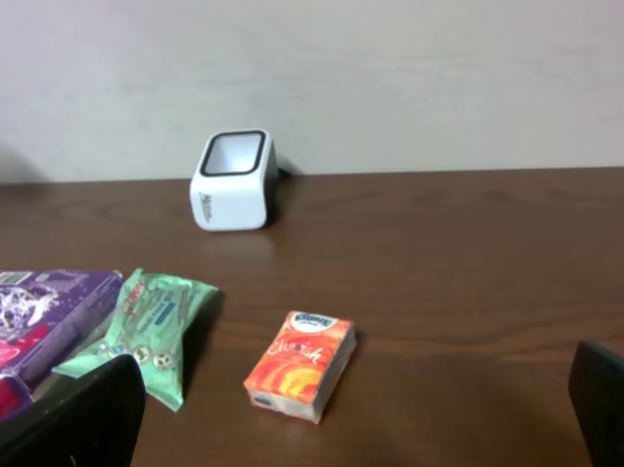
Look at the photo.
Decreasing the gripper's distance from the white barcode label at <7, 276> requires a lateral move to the left.
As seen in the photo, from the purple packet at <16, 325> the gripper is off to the right.
